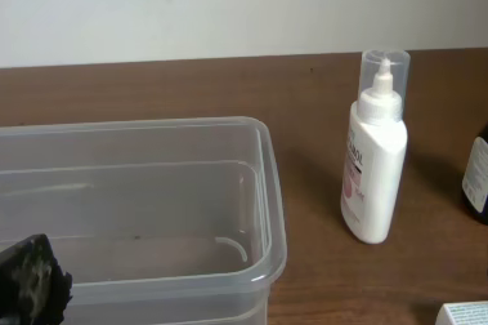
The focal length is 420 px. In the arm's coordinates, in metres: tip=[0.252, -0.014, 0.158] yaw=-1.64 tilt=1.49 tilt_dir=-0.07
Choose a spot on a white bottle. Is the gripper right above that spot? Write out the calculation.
White bottle: pixel (377, 136)
Spot straight below the gripper: below the picture
Offset right in the picture ~ 0.076 m
Offset up in the picture ~ 0.161 m
Picture right, in the arm's axes = (cos(yaw), sin(yaw)) = (cos(-1.64), sin(-1.64)) = (-0.069, -0.998)
Picture up, in the arm's axes = (-sin(yaw), cos(yaw)) = (0.998, -0.069)
Move = offset right * picture right + offset up * picture up = 0.076 * (-0.069, -0.998) + 0.161 * (0.998, -0.069) = (0.155, -0.087) m
Target = tip + move = (0.252, -0.014) + (0.155, -0.087) = (0.407, -0.101) m
Length of the move = sqrt(0.155**2 + (-0.087)**2) = 0.178 m
Lined up (within 0.02 m)? 0.178 >= 0.02, so no
